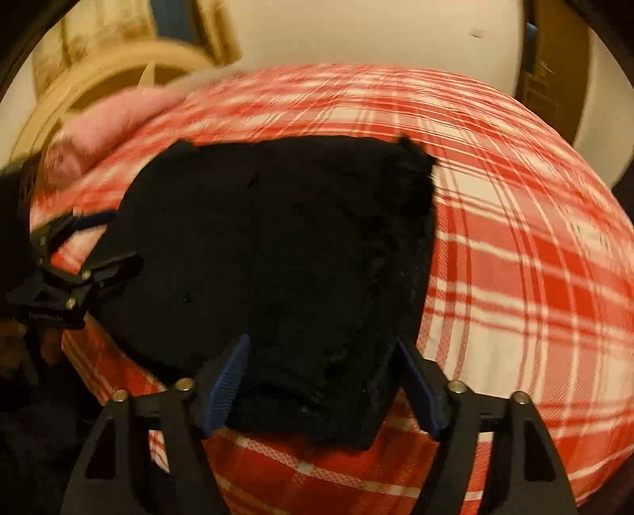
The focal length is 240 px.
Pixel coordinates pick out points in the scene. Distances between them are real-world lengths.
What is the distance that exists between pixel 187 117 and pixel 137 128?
307 millimetres

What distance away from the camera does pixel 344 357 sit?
10.6cm

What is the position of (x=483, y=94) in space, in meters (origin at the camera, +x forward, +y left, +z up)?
(0.507, -0.552, 0.593)

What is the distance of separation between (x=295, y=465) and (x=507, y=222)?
22.5cm

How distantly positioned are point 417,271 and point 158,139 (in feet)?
1.965

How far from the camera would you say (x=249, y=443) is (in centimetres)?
9.6

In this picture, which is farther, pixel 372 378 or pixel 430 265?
pixel 430 265

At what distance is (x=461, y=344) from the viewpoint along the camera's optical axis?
0.112 meters

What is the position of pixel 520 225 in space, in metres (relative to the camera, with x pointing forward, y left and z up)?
(0.152, -0.172, 0.039)

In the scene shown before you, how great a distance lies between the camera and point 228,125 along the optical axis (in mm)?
366

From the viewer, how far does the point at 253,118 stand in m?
0.375

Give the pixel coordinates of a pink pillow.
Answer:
(115, 123)

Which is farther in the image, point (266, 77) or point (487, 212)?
point (266, 77)

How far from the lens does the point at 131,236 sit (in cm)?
16.1

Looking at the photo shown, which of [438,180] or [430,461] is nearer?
[430,461]

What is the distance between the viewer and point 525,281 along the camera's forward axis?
12.6 cm

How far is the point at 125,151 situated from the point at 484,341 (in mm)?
785

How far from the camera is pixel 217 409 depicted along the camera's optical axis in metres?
0.067
